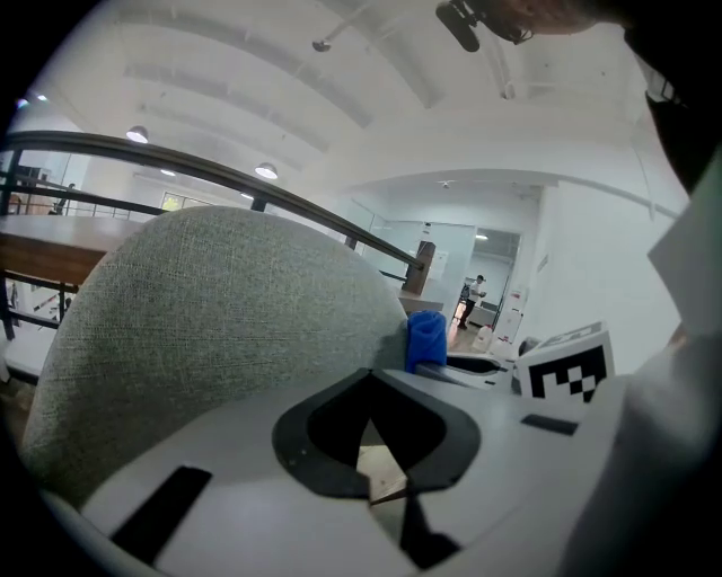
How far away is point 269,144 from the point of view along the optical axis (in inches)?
132.54

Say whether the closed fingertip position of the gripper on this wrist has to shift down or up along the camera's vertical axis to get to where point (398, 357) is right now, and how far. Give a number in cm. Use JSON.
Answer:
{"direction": "down", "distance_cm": 3.4}

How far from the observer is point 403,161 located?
6.791 feet

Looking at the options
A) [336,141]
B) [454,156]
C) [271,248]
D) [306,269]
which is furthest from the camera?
[336,141]

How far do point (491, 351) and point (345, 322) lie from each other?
9.036ft

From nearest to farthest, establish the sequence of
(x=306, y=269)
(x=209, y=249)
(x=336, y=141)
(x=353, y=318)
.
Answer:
(x=209, y=249) → (x=306, y=269) → (x=353, y=318) → (x=336, y=141)

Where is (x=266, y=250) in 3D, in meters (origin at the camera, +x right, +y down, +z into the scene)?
(-0.071, -0.027, 0.114)

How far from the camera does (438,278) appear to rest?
3.544m

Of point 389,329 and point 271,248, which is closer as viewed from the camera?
point 271,248

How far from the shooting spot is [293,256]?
0.431ft

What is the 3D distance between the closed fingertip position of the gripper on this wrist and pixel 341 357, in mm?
61

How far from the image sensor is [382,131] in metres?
2.436

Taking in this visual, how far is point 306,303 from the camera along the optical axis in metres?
0.138

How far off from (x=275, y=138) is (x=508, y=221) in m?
5.593

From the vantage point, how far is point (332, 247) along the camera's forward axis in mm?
161

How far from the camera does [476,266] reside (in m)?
5.904

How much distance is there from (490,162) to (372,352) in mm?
2208

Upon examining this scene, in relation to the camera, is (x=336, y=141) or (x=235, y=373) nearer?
(x=235, y=373)

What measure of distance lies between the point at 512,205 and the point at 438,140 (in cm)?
210.8

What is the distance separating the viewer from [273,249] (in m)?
0.118

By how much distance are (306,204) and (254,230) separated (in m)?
0.772

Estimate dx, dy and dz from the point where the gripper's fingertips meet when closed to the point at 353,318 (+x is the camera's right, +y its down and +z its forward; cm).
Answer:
(-1.9, -2.3, 6.1)

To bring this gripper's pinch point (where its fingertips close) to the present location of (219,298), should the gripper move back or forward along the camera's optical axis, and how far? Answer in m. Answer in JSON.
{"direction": "back", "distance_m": 0.022}

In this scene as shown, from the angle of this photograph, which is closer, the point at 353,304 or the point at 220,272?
the point at 220,272

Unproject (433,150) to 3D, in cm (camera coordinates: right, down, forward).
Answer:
(88.9, -177.1, 176.0)

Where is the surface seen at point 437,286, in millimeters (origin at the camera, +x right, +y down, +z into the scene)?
(1575, -25, 3544)

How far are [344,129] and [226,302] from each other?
4428mm
